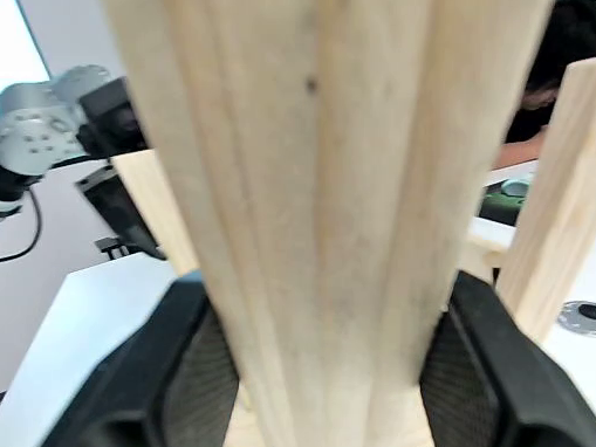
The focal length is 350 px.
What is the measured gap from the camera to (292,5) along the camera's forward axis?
0.134 feet

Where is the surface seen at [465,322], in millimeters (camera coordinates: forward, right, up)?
(59, 29, -17)

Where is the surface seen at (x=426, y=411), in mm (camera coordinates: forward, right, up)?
(74, 28, -42)

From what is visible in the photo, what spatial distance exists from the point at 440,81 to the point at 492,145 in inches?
0.48

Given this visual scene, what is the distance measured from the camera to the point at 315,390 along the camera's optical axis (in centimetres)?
7.3

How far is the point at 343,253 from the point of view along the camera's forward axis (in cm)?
5.5

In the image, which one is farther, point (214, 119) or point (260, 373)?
point (260, 373)

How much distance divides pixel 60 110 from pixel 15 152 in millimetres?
55

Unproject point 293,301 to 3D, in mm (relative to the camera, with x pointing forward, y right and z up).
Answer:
(60, -1, -13)

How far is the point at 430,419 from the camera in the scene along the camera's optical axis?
7.1 cm

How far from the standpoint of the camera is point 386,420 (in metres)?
0.08

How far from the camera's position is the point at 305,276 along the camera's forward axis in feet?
0.19

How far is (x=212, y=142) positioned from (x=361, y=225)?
0.94 inches

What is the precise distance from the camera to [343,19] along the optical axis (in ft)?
0.14

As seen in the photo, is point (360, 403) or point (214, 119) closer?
point (214, 119)

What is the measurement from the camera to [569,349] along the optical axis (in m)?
0.29

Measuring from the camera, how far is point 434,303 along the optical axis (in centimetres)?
6.0

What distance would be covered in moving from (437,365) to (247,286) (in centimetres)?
4.1

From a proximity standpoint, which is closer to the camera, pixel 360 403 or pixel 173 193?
pixel 173 193
